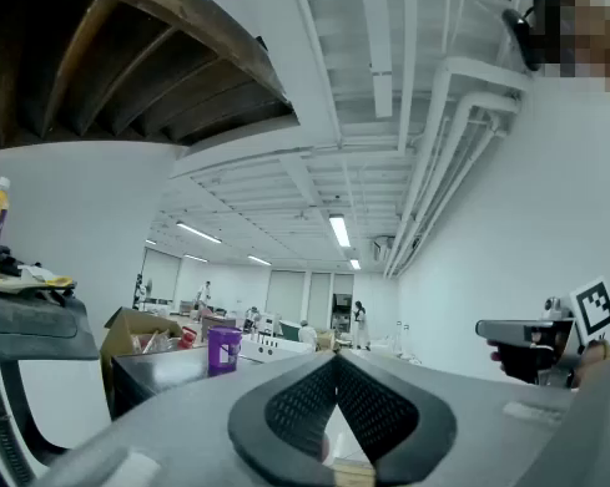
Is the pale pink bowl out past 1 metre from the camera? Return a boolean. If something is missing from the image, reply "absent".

absent

Do you see a purple cup anywhere? Return a boolean.

True

What is the direct line distance between the surface at (309, 181) and the surface at (190, 123) in metres? Leave out the unit.

1.38

Does the surface at (383, 248) appear deeper in the image than the surface at (445, 234)? Return a boolean.

True

